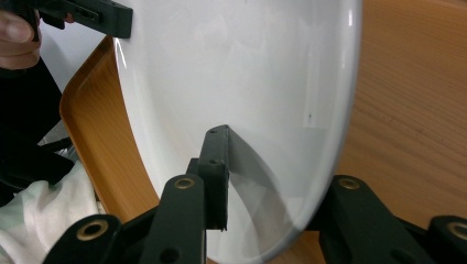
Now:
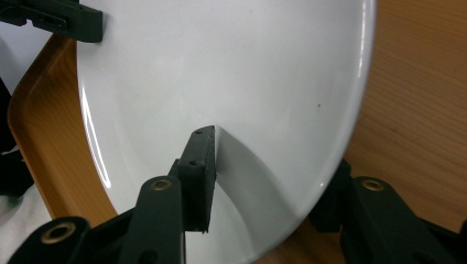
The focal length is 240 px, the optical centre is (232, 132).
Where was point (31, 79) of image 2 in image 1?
[81, 77]
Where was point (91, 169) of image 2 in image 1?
[135, 158]
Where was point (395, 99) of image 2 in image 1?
[422, 105]
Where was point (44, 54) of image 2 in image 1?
[95, 55]
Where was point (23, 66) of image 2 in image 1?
[73, 65]
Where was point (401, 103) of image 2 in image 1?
[427, 109]
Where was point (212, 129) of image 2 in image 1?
moved
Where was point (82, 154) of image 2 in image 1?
[126, 144]
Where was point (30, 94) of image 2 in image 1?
[79, 89]
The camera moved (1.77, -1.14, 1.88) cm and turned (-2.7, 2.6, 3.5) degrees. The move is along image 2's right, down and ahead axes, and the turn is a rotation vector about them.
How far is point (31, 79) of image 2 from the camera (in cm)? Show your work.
Same point in image 1: (81, 77)
Lens distortion: small
With the camera's turn undone = (81, 77) rotated by (2.7, -2.6, -3.5) degrees = (60, 73)
Parallax in x = 60 - 31 = 29 px
Pixels from centre = 60 - 232 = -172 px
Depth = (focal length · move right - pixels from centre · move ahead) / parallax = (240 · 1.77 - (-172) · 1.88) / 29 = (424.8 - (-323.36)) / 29 = 748.16 / 29 = 25.8 cm
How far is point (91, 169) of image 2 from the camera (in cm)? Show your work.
Same point in image 1: (135, 158)
Lens distortion: small
With the camera's turn undone = (135, 158) rotated by (2.7, -2.6, -3.5) degrees = (124, 153)
Parallax in x = 124 - 91 = 33 px
Pixels from centre = 124 - 232 = -108 px
Depth = (focal length · move right - pixels from centre · move ahead) / parallax = (240 · 1.77 - (-108) · 1.88) / 33 = (424.8 - (-203.04)) / 33 = 627.84 / 33 = 19.0 cm
